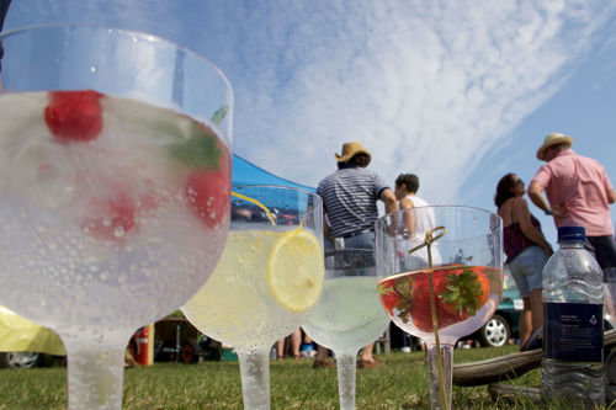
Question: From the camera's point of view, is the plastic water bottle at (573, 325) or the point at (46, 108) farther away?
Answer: The plastic water bottle at (573, 325).

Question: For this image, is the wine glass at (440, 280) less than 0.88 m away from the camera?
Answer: Yes.

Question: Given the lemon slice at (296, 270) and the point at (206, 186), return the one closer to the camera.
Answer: The point at (206, 186).

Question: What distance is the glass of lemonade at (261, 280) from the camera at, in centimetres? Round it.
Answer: 46 cm.

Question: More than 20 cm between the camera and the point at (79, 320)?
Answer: Yes.

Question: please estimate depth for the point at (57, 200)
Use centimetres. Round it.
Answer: 34 cm.

